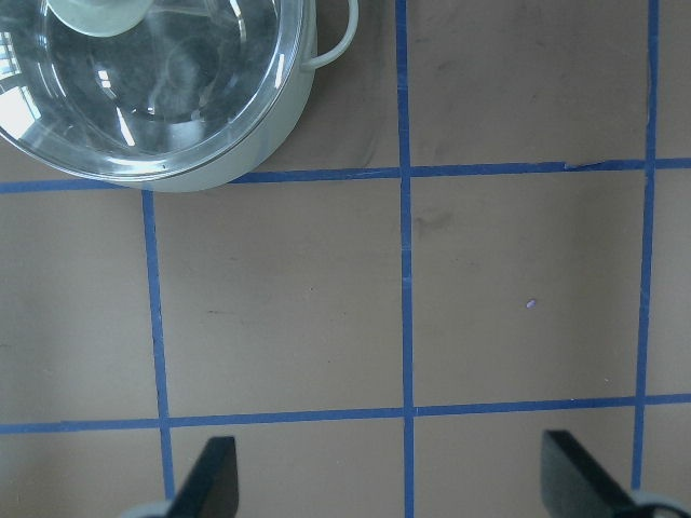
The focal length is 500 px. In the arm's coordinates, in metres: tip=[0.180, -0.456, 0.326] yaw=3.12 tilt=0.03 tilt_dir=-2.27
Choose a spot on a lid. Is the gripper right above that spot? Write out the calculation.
Lid: pixel (145, 103)
Spot straight below the gripper: (355, 295)
Gap right in the image ≈ -0.175 m
Gap up in the image ≈ 0.173 m
Image right, in the arm's axes = (cos(yaw), sin(yaw)) = (cos(3.12), sin(3.12)) = (-1.000, 0.022)
Image up, in the arm's axes = (-sin(yaw), cos(yaw)) = (-0.022, -1.000)
Move = gap right × image right + gap up × image up = -0.175 × (-1.000, 0.022) + 0.173 × (-0.022, -1.000) = (0.171, -0.177) m
Goal = tip + move = (0.180, -0.456) + (0.171, -0.177) = (0.351, -0.633) m
Distance to move = √(0.171² + (-0.177)²) = 0.246 m
Lined up (within 0.02 m)? 0.246 ≥ 0.02, so no
